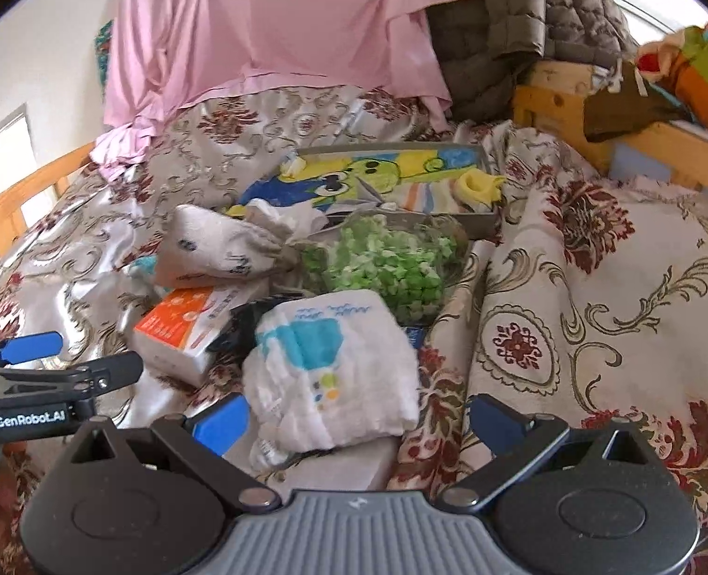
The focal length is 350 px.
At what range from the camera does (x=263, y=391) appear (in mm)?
229

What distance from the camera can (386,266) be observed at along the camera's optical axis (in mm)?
307

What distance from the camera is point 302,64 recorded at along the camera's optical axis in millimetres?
920

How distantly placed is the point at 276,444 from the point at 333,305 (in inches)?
4.35

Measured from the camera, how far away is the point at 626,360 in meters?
0.213

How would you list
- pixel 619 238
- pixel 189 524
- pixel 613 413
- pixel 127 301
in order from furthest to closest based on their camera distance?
pixel 127 301 → pixel 619 238 → pixel 613 413 → pixel 189 524

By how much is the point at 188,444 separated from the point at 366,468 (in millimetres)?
146

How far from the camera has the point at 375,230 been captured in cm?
35.2

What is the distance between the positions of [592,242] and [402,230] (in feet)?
0.670

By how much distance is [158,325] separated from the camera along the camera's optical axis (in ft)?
0.893

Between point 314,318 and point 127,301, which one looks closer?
point 314,318

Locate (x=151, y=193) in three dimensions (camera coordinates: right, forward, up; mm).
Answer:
(-409, 604, 197)

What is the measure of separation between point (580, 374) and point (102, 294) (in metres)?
0.506

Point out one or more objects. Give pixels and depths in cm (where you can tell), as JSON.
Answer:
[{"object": "grey tray", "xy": [489, 219], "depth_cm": 37.6}, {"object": "cartoon-print cloth", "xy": [355, 179]}]

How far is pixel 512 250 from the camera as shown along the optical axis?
1.025 feet

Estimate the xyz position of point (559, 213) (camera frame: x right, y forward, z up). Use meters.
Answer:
(0.216, 0.316, 0.082)

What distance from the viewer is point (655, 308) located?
208 millimetres

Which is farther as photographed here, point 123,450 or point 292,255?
point 292,255
